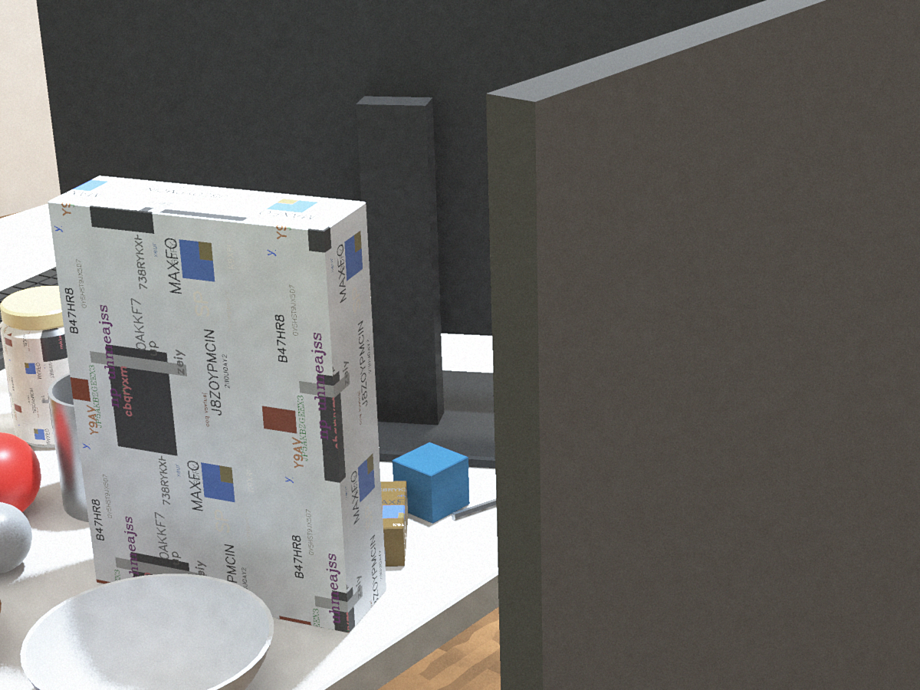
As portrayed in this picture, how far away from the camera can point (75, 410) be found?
44.98 inches

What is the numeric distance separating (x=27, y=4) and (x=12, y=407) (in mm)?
2785

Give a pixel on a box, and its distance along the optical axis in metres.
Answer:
(225, 389), 1.087 metres

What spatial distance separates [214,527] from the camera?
113.3 cm

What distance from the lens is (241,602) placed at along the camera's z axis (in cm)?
108.3

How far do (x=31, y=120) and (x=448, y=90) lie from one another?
2.951m

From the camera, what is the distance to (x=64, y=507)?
1298 millimetres

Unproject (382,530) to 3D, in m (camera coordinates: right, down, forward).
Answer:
(-0.053, 0.126, 1.153)

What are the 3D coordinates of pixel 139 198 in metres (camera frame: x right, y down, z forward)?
(-0.206, -0.094, 1.086)

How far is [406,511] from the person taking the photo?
124.8cm

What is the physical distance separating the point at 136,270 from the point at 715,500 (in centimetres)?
50.6

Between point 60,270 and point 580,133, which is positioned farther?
point 60,270

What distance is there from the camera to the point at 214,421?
3.609ft

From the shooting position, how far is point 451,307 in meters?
1.383

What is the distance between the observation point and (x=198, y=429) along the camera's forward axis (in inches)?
43.62

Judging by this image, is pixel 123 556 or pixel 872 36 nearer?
pixel 872 36

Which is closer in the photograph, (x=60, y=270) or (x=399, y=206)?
(x=60, y=270)

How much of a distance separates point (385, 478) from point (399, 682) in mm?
917
